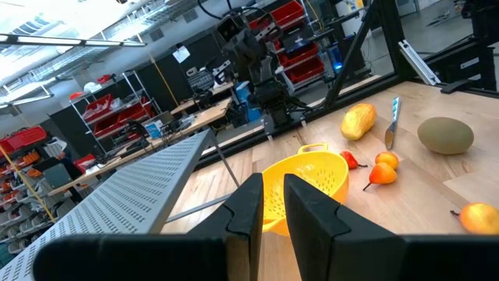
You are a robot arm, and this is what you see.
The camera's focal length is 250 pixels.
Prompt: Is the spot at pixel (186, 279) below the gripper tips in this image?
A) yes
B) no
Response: A)

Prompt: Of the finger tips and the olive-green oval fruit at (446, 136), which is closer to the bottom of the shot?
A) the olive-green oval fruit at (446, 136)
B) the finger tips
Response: B)

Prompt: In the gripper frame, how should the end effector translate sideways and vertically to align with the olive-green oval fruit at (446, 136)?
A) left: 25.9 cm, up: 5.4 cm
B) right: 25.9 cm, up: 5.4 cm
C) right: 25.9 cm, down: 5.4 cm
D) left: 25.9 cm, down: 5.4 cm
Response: C)

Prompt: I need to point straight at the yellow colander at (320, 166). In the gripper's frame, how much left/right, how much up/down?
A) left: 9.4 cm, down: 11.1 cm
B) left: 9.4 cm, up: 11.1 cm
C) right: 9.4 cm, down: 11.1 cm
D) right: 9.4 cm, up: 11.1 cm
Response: C)

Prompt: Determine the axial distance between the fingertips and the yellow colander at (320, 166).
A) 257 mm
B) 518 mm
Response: A)

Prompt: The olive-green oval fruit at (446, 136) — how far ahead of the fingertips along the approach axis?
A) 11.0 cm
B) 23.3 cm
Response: B)

